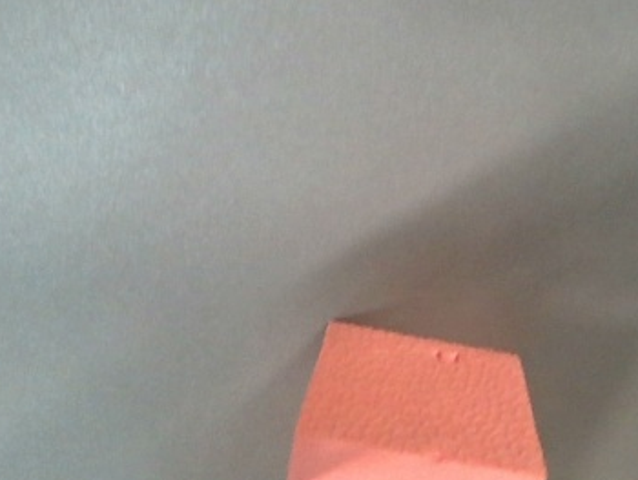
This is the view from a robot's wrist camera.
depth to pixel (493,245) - 20.0 centimeters.
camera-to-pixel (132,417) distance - 23.9 centimeters.
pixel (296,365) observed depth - 22.3 centimeters.
